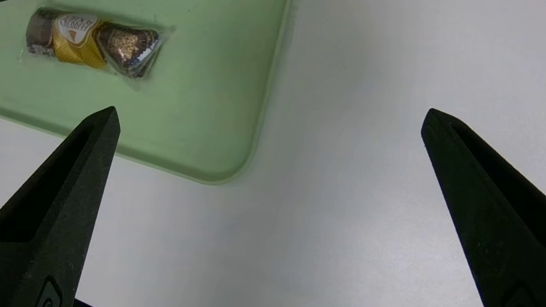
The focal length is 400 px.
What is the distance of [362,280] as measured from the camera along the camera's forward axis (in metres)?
0.290

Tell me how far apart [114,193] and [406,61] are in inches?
9.86

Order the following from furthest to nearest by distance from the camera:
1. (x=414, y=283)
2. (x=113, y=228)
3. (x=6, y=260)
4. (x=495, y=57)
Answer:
(x=113, y=228) → (x=414, y=283) → (x=495, y=57) → (x=6, y=260)

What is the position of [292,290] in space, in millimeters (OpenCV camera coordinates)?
(13, 101, 301)

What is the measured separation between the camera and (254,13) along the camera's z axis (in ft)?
0.960

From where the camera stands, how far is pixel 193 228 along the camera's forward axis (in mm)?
316

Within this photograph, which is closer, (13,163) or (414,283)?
(414,283)

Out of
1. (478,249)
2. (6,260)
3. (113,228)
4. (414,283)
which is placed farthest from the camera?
(113,228)

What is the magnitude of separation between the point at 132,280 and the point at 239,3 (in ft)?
0.796

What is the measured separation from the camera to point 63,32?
29.0 centimetres

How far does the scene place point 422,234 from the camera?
27.8 cm

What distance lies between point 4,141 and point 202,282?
0.232 m

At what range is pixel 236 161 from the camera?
30.4cm

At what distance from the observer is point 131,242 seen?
1.083 feet

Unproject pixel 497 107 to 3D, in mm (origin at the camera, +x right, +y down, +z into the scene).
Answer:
(140, -29, 264)

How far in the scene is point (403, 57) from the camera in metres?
0.273

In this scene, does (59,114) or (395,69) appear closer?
(395,69)

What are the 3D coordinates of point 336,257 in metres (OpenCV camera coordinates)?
(0.045, 0.074, 0.292)

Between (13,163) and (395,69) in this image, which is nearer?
(395,69)

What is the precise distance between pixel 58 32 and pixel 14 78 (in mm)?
94

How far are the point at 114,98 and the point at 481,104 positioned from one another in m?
0.272

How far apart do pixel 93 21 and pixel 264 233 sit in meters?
0.207

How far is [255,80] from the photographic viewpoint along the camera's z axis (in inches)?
11.66
